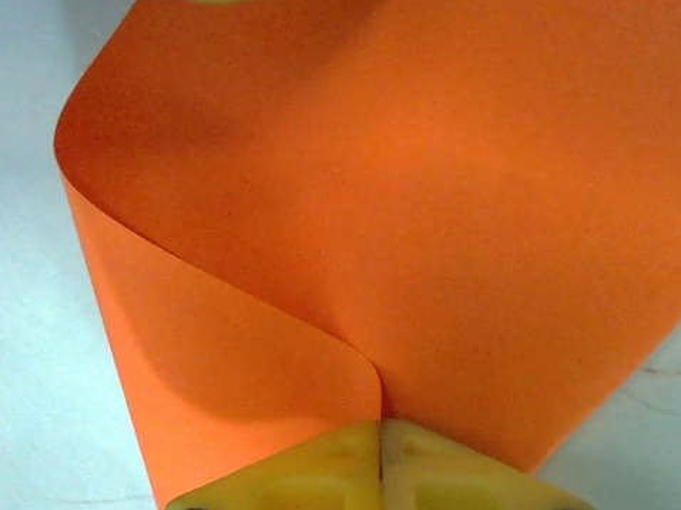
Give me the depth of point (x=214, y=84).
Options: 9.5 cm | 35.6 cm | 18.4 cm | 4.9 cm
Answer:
9.5 cm
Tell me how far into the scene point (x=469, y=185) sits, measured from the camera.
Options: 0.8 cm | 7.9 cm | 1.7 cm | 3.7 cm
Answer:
7.9 cm
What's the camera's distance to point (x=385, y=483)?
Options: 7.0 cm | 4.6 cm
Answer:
7.0 cm
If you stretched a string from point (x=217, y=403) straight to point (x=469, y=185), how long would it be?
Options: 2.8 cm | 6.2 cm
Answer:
6.2 cm
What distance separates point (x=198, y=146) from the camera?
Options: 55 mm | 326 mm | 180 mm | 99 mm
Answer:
99 mm
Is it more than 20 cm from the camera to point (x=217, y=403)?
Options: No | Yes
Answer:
No
